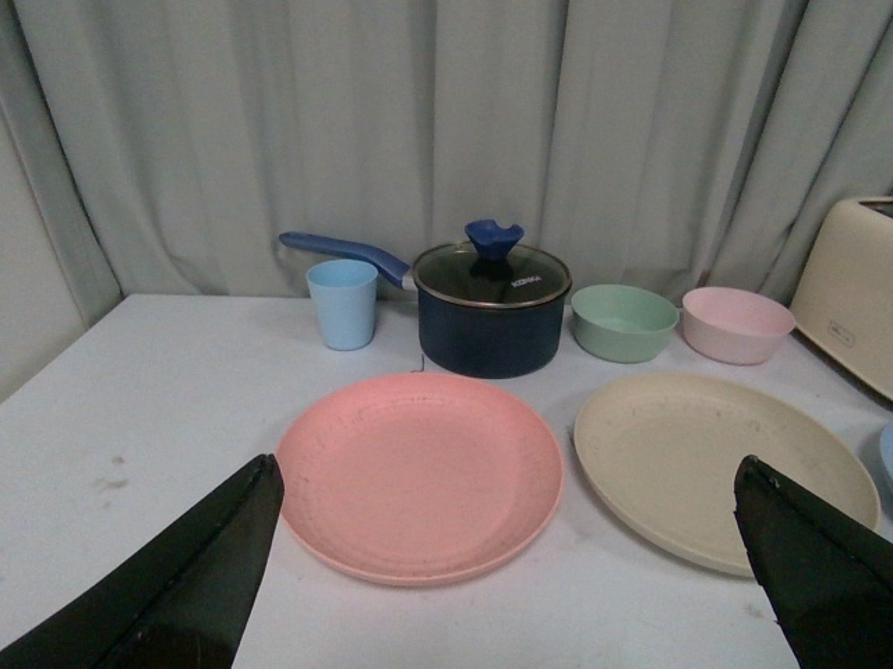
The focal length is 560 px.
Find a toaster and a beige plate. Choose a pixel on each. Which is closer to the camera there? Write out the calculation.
Toaster: at (842, 305), depth ≈ 59.6 cm
Beige plate: at (662, 439), depth ≈ 49.4 cm
Compare the depths: 49.4 < 59.6
Closer to the camera: beige plate
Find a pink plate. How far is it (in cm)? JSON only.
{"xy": [423, 477], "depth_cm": 45.3}
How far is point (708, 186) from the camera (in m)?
0.618
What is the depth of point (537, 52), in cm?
54.1
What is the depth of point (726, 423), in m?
0.512
